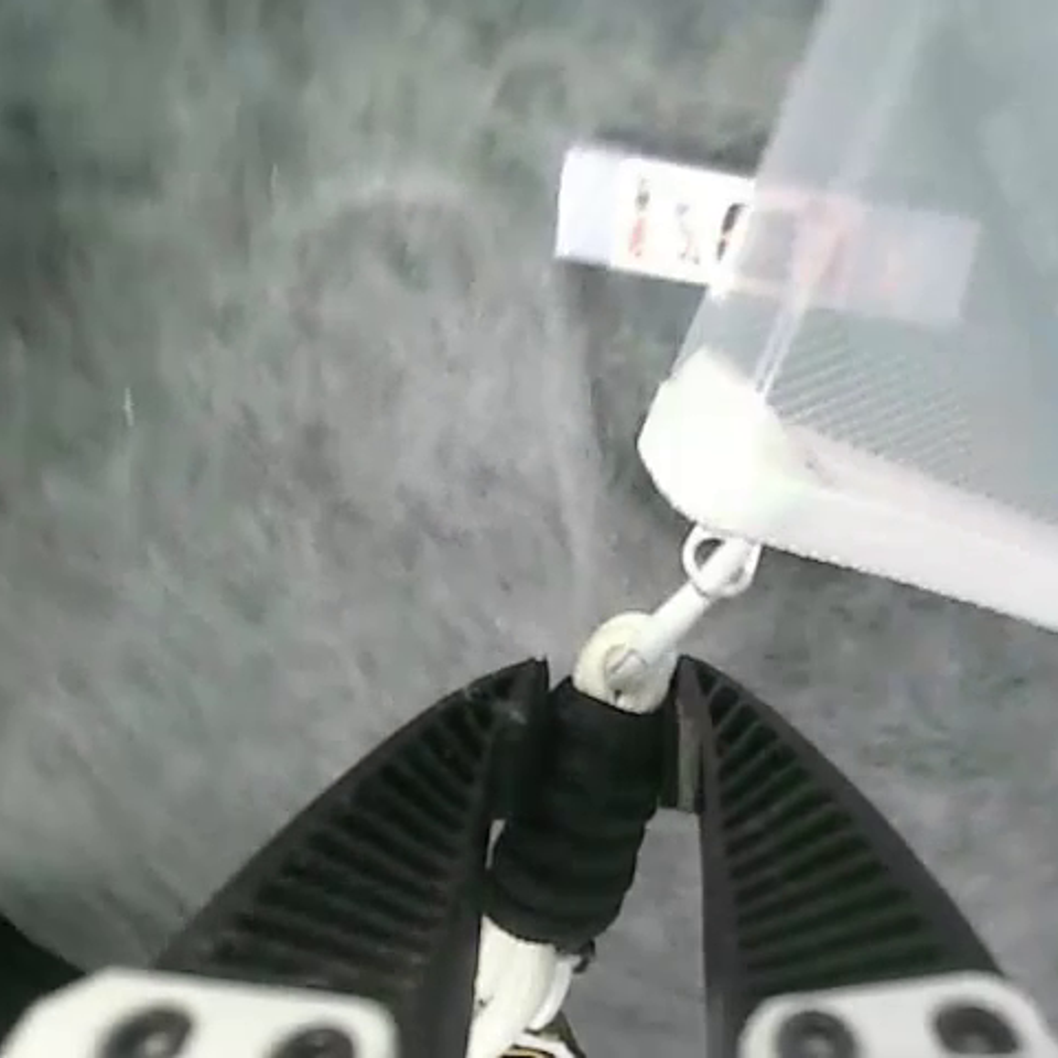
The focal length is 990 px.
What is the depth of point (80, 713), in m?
0.195
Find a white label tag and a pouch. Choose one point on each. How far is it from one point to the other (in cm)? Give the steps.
White label tag: pixel (653, 221), depth ≈ 15.5 cm
Pouch: pixel (1041, 331), depth ≈ 16.1 cm
Offset in the image plane ≈ 6.5 cm
Depth offset = 16.1 − 15.5 = 0.6 cm
Distance = √(offset in the image plane² + depth offset²) = √(6.5² + 0.6²) = 6.5 cm
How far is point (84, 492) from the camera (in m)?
0.176
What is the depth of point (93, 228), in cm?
15.8
